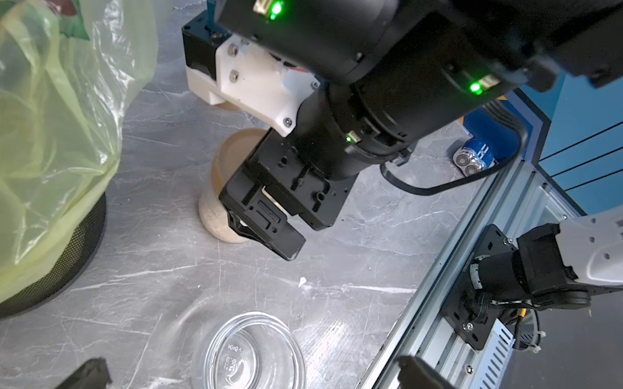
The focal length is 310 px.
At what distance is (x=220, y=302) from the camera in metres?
0.32

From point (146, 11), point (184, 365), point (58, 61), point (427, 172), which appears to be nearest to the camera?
point (58, 61)

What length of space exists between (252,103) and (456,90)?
4.67 inches

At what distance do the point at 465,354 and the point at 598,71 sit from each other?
0.43 meters

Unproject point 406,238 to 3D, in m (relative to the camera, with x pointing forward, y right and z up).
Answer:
(0.483, 0.134, -0.062)

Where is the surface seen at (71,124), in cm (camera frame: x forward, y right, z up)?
(9.9, -8.8, 2.4)

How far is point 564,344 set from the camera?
0.55 m

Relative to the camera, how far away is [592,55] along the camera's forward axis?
0.11 meters

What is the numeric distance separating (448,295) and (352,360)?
18.1cm

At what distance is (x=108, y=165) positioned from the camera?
0.397ft

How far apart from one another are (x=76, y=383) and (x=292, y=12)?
0.12 m

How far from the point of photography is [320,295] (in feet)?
1.26

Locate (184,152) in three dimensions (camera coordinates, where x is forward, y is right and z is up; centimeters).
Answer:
(36.7, -16.2, 5.1)

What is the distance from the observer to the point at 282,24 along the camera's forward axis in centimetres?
10.5

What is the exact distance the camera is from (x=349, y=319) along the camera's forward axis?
1.282ft

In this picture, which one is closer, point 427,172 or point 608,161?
point 427,172

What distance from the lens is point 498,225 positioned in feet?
1.94

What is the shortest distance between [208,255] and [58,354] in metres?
0.16

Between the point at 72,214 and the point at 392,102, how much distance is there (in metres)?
0.14

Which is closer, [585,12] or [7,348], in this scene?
[585,12]

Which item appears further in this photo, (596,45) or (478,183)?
(478,183)

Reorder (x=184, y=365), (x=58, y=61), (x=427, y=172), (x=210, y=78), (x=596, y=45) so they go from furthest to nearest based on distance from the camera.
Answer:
(x=427, y=172)
(x=184, y=365)
(x=210, y=78)
(x=596, y=45)
(x=58, y=61)

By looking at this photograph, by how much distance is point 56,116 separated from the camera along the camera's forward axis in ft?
0.30
